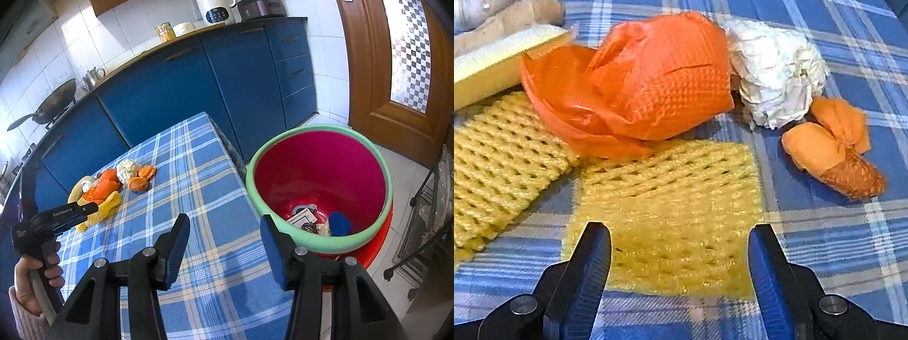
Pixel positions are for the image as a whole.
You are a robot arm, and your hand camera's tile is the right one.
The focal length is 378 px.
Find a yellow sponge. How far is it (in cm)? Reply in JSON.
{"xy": [490, 68], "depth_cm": 15.2}
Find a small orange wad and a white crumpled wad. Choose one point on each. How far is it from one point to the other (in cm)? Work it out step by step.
Small orange wad: pixel (837, 152), depth ≈ 17.8 cm
White crumpled wad: pixel (776, 72), depth ≈ 18.3 cm
Gap in the image plane ≈ 5.1 cm
Depth gap = 18.3 − 17.8 = 0.5 cm
Distance = √(gap in the image plane² + depth gap²) = √(5.1² + 0.5²) = 5.1 cm
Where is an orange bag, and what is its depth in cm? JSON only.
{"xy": [642, 78], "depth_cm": 16.3}
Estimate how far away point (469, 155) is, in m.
0.15
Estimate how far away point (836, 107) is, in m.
0.21
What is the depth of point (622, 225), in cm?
14.6
